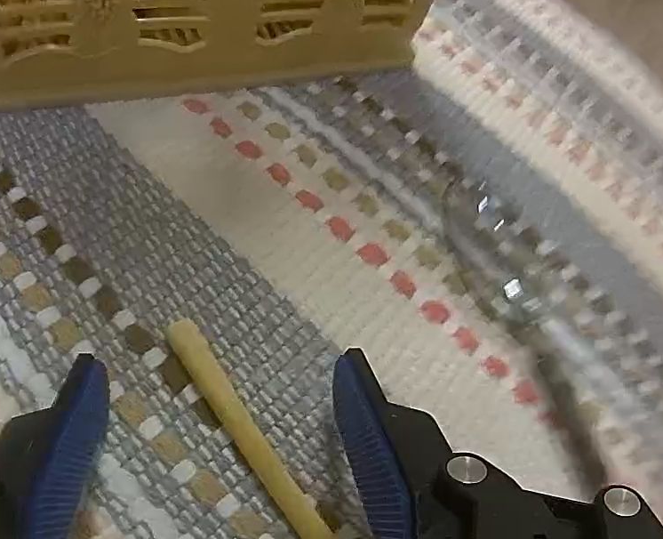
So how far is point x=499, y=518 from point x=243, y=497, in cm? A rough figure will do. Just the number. 7
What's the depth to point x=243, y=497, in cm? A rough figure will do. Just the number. 12
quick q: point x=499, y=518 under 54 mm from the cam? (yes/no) No.
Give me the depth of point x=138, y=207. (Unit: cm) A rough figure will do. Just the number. 15
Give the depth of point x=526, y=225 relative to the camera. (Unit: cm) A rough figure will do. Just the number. 20
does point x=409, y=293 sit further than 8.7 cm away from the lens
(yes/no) Yes.
